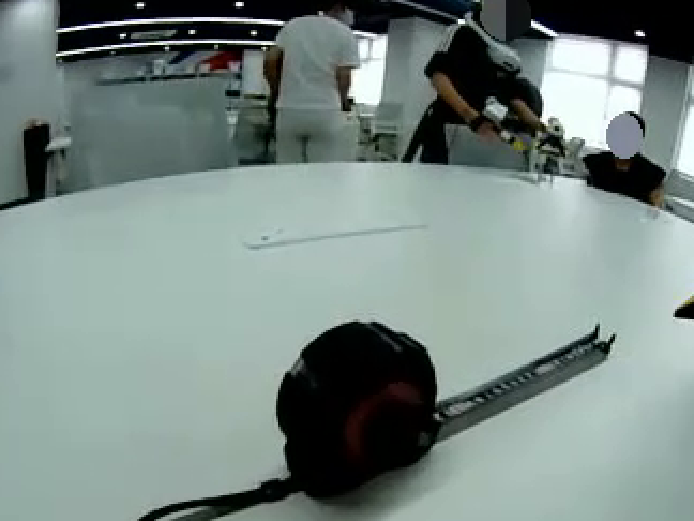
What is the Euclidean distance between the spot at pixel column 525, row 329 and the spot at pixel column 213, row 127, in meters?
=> 1.09 meters
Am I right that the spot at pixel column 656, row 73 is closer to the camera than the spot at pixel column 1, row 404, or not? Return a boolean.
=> False
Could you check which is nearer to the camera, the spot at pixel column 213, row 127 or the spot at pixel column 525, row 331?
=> The spot at pixel column 525, row 331
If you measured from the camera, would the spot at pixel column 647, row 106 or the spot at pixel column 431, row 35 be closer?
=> The spot at pixel column 647, row 106
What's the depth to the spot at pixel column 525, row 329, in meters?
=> 0.44 meters
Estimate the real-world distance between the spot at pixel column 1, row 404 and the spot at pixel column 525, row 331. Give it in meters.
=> 0.49 meters
